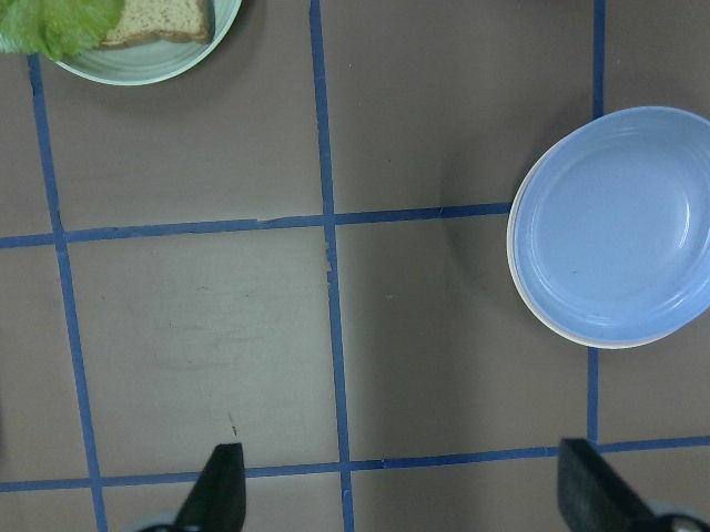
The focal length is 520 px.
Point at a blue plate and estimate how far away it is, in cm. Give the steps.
Location: (610, 222)
Opposite edges: (609, 115), (609, 347)
Size in the image = 347 - 115 = 232 px
Real size ≈ 20.2 cm
Distance from the camera = focal length · real size / size in the image = 520 · 20.2 / 232 = 45.3 cm
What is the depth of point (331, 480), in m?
0.520
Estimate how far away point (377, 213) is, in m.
0.471
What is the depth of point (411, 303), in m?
0.486
